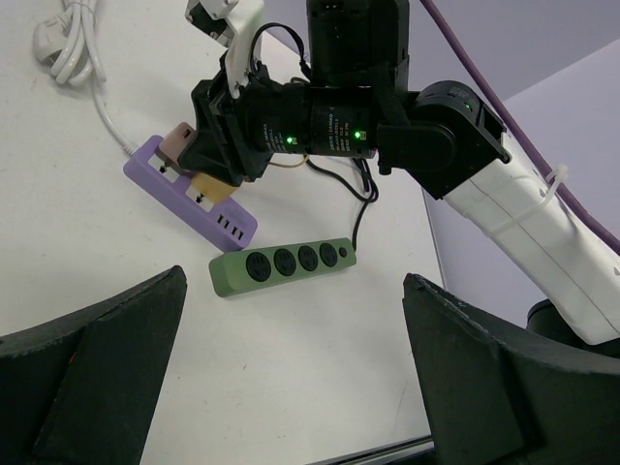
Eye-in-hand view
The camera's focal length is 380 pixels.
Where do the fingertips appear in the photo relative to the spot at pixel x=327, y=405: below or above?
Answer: above
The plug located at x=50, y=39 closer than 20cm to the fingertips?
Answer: no
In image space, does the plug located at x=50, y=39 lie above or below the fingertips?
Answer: above
